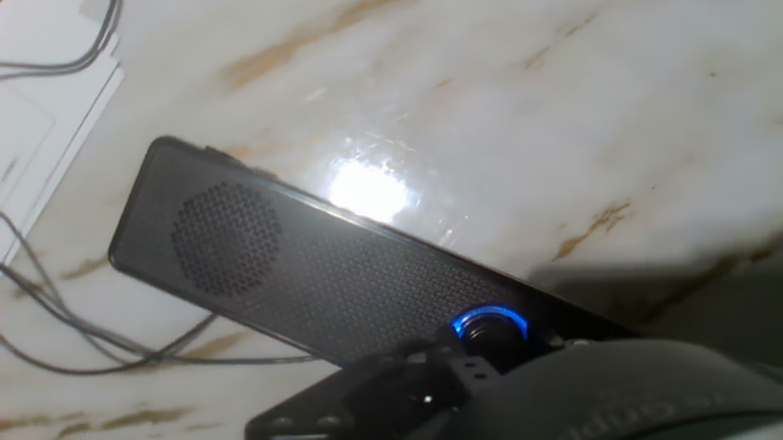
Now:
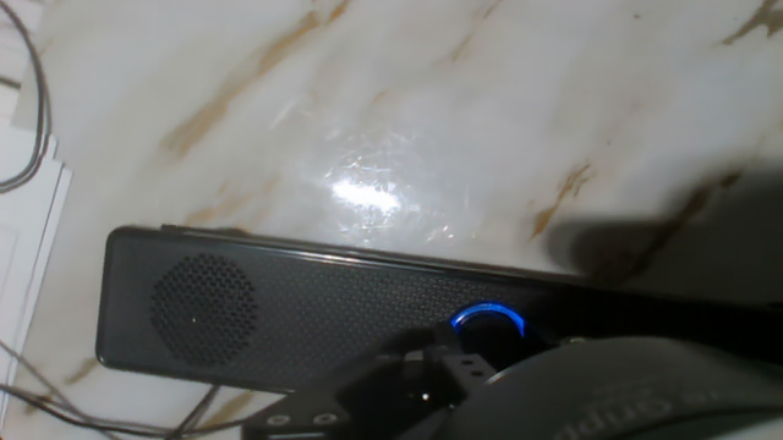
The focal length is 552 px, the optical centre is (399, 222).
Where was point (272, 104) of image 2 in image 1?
[337, 62]
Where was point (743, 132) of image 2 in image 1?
out of view
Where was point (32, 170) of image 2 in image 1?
[87, 60]
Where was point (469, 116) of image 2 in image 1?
[525, 126]
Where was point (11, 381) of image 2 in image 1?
[8, 261]
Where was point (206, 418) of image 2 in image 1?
[191, 348]
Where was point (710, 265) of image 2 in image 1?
[718, 333]
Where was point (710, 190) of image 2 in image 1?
[738, 260]
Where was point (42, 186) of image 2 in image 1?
[92, 79]
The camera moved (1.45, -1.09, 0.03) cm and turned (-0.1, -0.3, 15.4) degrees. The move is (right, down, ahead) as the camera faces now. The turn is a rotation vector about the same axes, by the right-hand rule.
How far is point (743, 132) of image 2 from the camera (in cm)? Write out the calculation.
In image 1: out of view, so can't triangulate
Depth by eye ≈ 26.1 cm
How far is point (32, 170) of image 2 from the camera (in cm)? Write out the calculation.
In image 1: (87, 60)
Lens distortion: small
With the camera's turn undone = (87, 60) rotated by (0.1, 0.3, -15.4) degrees = (59, 148)
Shift in x = 59 - 32 = 27 px
Pixels from centre = 59 - 399 = -340 px
Depth = (focal length * move right - pixels from centre * move ahead) / shift = (552 * 1.45 - (-340) * 0.03) / 27 = (800.4 - (-10.2)) / 27 = 810.6 / 27 = 30.0 cm
